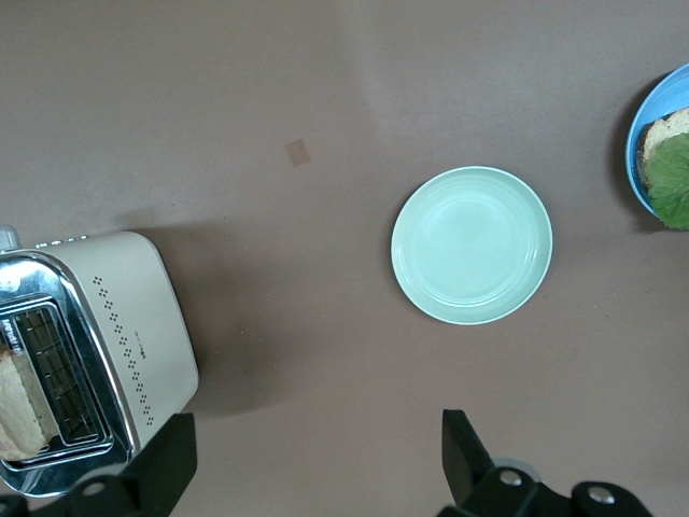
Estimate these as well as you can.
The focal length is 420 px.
How far are the gripper fingertips from the toaster near [118, 324]?
=> 13.4 inches
